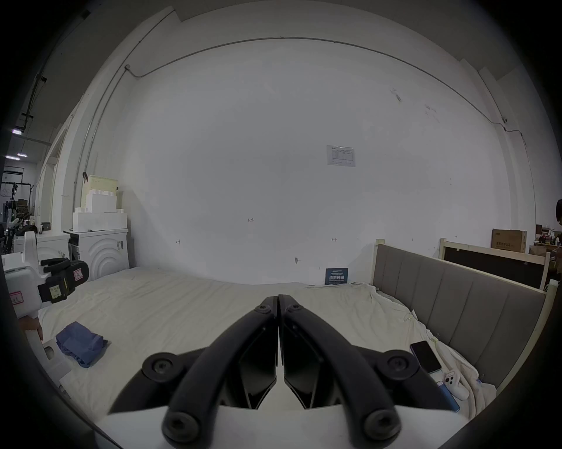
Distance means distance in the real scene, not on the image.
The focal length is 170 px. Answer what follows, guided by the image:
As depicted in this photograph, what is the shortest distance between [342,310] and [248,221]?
863 millimetres

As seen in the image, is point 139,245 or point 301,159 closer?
point 301,159

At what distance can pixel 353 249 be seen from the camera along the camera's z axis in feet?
3.86

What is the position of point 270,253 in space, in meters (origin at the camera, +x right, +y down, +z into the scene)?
(-0.082, 0.206, 1.204)

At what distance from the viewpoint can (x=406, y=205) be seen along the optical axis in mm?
1146

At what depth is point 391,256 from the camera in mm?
865

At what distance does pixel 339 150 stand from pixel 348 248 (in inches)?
30.15

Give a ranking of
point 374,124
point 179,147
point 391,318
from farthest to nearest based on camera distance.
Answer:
1. point 179,147
2. point 374,124
3. point 391,318

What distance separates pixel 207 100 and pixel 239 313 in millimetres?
1746

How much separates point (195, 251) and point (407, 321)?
147.3cm

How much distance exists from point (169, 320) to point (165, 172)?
1.26 metres

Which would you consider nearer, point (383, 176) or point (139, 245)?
point (383, 176)

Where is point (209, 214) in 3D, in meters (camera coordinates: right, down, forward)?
(-0.562, -0.078, 1.218)

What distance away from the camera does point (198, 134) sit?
3.946 feet

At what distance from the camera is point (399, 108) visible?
1111 millimetres

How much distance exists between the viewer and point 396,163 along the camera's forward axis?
1139 mm

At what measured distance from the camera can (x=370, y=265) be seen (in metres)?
1.17

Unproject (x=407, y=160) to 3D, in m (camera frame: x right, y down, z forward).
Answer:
(1.132, -0.578, 1.131)

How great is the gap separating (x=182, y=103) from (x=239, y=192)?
1.21 metres

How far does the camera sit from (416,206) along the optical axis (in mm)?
1140

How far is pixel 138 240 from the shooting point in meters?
1.26

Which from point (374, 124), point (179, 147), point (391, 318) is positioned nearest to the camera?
point (391, 318)

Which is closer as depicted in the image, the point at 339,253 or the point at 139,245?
the point at 339,253
